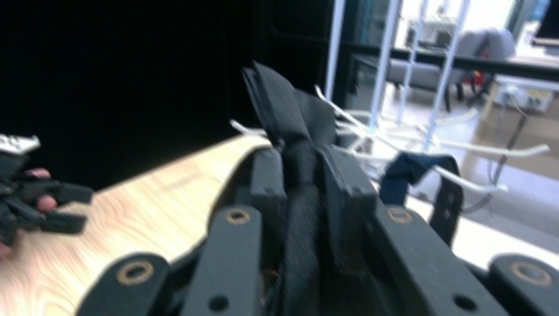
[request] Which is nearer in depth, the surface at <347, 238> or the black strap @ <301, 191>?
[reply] The surface at <347, 238>.
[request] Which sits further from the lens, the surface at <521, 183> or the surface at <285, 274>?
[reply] The surface at <521, 183>.
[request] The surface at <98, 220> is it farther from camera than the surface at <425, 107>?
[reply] No.
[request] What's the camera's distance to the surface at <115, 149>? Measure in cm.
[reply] About 111.8 centimeters.
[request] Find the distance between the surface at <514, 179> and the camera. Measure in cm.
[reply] About 171.0 centimeters.
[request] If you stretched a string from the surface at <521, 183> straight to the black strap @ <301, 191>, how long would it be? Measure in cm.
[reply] About 212.6 centimeters.
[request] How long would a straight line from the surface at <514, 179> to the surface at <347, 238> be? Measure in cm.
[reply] About 215.5 centimeters.
